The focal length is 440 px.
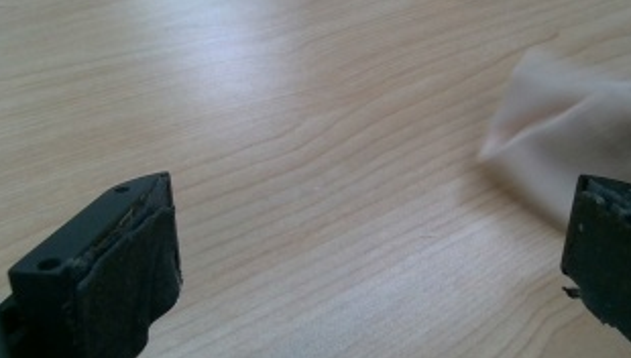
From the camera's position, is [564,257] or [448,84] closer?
[564,257]

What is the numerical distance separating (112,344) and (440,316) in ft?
0.333

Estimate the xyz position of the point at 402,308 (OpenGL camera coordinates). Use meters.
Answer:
(0.028, -0.042, -0.142)

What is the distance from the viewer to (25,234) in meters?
0.157

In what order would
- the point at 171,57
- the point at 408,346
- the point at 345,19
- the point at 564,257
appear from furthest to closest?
the point at 345,19
the point at 171,57
the point at 408,346
the point at 564,257

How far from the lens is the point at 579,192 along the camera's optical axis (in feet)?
0.288

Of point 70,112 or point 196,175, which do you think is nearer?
point 196,175

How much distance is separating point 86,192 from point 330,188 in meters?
0.093

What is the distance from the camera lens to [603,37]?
9.32 inches

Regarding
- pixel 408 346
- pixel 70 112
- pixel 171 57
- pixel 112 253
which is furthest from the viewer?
pixel 171 57

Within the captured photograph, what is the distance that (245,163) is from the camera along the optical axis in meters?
0.178

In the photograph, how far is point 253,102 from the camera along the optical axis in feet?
0.656

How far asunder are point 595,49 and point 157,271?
24.5cm

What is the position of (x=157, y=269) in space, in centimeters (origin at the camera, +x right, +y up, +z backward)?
(-3.0, -1.8, -8.6)

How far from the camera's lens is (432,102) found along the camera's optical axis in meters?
0.202

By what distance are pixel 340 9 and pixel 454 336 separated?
0.609 ft

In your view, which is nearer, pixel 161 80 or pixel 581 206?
pixel 581 206

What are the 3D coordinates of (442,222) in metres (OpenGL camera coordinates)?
(0.047, -0.016, -0.162)

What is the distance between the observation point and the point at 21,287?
6.2 centimetres

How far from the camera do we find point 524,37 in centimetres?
23.5

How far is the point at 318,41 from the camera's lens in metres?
0.230

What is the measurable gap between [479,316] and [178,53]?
180 mm

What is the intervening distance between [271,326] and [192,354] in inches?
0.98
